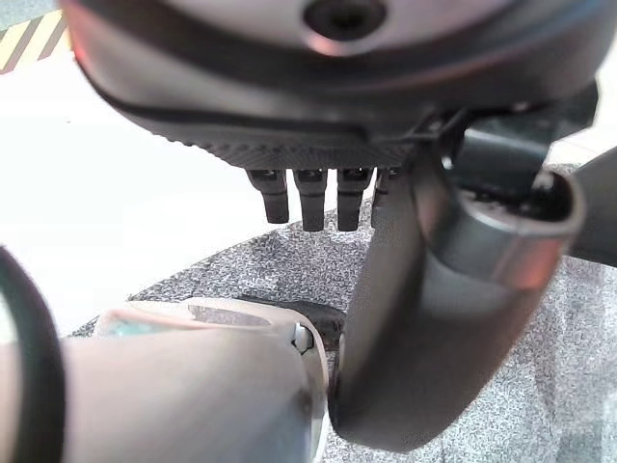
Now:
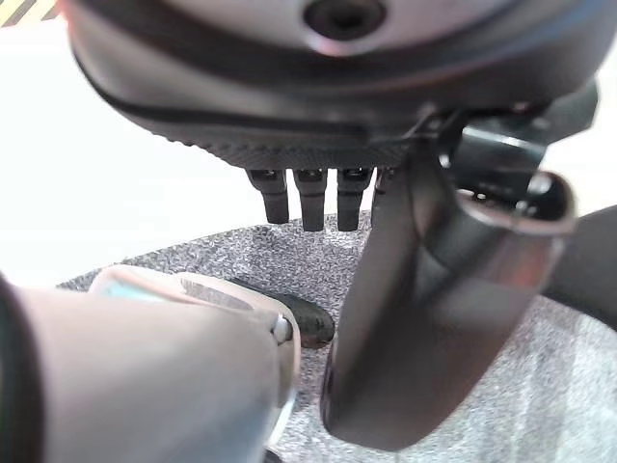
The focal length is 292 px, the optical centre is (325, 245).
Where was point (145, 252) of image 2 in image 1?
[147, 285]
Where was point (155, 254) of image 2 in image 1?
[159, 286]
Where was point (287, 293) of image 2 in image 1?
[298, 300]
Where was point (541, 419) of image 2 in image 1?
[579, 378]
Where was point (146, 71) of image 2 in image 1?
on the gripper
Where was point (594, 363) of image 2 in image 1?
out of view
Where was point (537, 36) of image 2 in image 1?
on the gripper
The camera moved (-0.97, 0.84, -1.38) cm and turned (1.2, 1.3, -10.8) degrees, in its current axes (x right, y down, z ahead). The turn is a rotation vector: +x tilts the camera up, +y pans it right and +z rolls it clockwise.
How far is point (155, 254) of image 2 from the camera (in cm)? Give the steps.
Match in image 1: (159, 286)
Lens distortion: small
Corrected for the turn = (159, 286) rotated by (-1.2, -1.3, 10.8) degrees = (144, 260)
Shift in x = 144 - 155 = -11 px
Pixels from centre = 144 - 325 = -181 px
Depth = (focal length × move right - pixels from centre × move ahead) / shift = (292 × (-0.97) - (-181) × (-1.38)) / (-11) = (-283.24 - 249.78) / (-11) = -533.02 / (-11) = 48.5 cm
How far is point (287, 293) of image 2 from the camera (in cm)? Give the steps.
Match in image 1: (298, 300)
Lens distortion: small
Corrected for the turn = (298, 300) rotated by (-1.2, -1.3, 10.8) degrees = (281, 300)
Shift in y = 300 - 293 = 7 px, too small to triangulate
Estimated depth ≈ 51.0 cm
